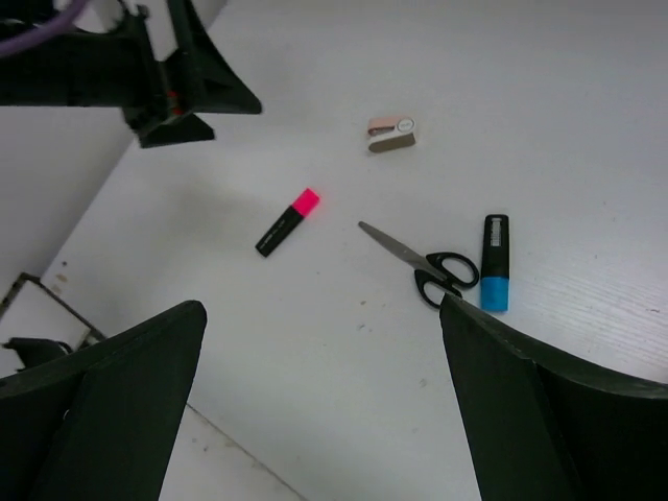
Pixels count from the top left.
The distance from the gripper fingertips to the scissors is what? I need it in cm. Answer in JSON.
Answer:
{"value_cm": 32.2}
